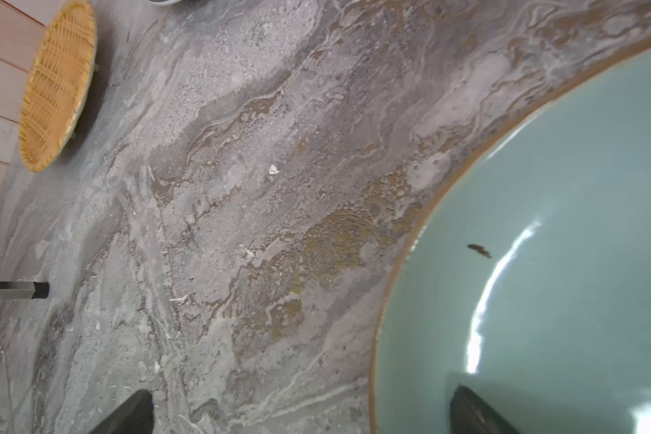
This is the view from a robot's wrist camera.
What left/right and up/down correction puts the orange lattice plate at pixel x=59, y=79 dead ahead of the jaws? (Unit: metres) left 0.275, up 0.077
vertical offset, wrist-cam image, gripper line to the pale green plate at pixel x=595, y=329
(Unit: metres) up 0.027
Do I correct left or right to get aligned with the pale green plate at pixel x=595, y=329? right
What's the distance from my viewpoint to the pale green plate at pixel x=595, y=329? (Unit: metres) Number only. 0.084
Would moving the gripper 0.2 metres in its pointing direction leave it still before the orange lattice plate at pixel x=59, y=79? Yes.
